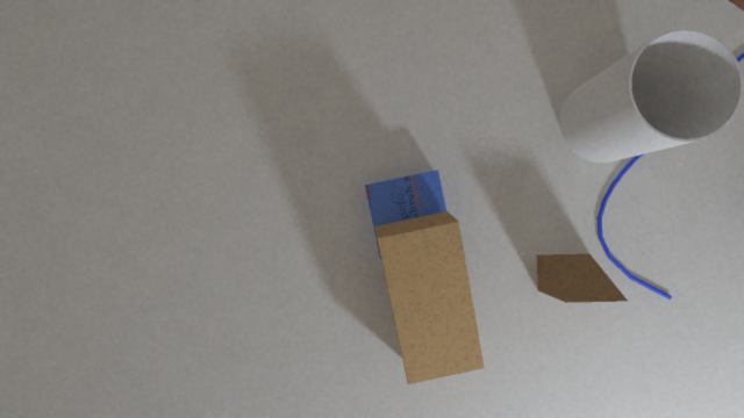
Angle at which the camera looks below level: 88 degrees
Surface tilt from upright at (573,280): 29 degrees
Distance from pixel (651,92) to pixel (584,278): 7 inches
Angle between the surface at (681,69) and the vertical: 0 degrees
